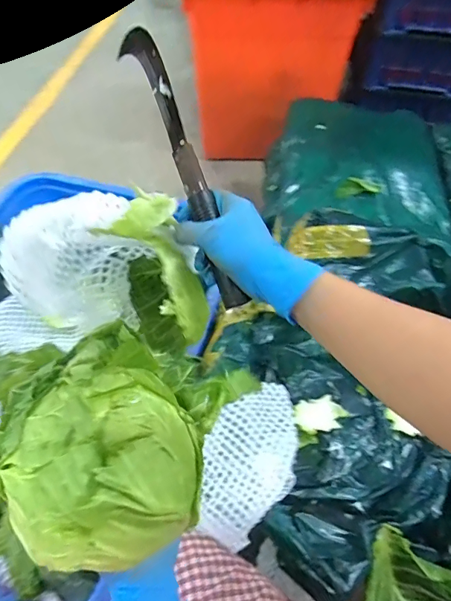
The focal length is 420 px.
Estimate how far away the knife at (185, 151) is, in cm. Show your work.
Edge pixels: (128, 32), (244, 303)
Real size parallel to the image plane ≈ 28.2 cm
Size in the image = √((244 - 128)² + (303 - 32)²) = 295 px
Distance = focal length × real size / size in the image = 420 × 28.2 / 295 = 40.1 cm
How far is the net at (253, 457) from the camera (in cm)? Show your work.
Edge pixels: (255, 392), (242, 550)
Real size parallel to the image plane ≈ 20.8 cm
Size in the image = √((255 - 242)² + (550 - 392)²) = 159 px
Distance = focal length × real size / size in the image = 420 × 20.8 / 159 = 54.9 cm
